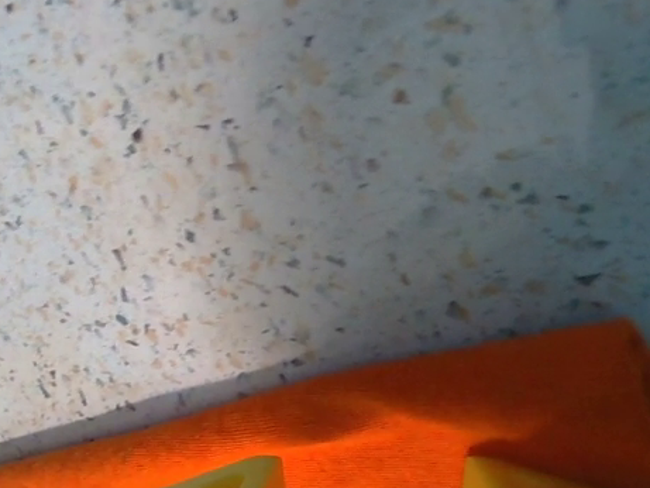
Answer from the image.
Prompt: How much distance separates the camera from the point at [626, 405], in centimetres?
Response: 7.0 cm.

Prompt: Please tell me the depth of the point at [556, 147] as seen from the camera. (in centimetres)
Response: 6.9 cm.

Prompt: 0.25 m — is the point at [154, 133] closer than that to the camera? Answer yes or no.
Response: Yes.

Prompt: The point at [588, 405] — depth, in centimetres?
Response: 7.3 cm.

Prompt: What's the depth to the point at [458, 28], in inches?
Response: 2.8 in.

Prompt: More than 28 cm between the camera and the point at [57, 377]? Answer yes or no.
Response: No.

